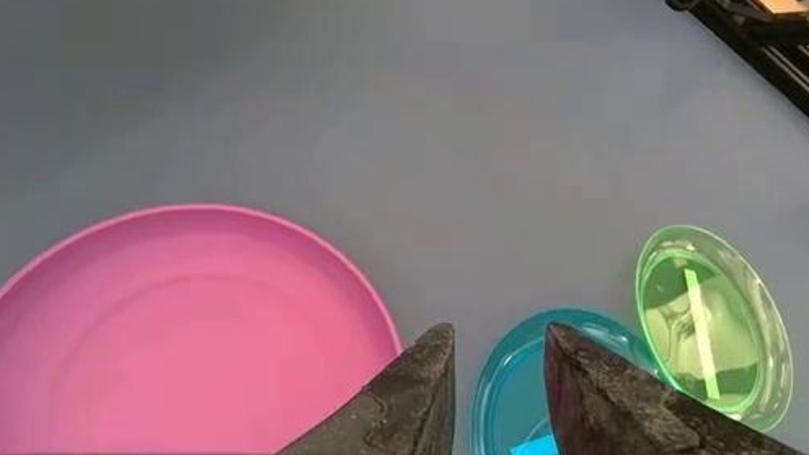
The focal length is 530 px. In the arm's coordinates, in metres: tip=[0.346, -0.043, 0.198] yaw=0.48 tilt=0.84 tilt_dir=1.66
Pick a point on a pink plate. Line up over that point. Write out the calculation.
Pink plate: at (188, 331)
Where the gripper would land: (331, 438)
Gap right in the image ≈ -0.075 m
Gap up in the image ≈ 0.046 m
Image right, in the arm's axes = (cos(yaw), sin(yaw)) = (cos(0.48), sin(0.48)) = (0.887, 0.462)
Image up, in the arm's axes = (-sin(yaw), cos(yaw)) = (-0.462, 0.887)
Move = gap right · image right + gap up · image up = -0.075 · (0.887, 0.462) + 0.046 · (-0.462, 0.887) = (-0.088, 0.006) m
Target = tip + move = (0.346, -0.043) + (-0.088, 0.006) = (0.258, -0.037) m
Distance to move = √((-0.088)² + 0.006²) = 0.088 m
Lined up before the move (within 0.02 m)? 0.088 ≥ 0.02, so no
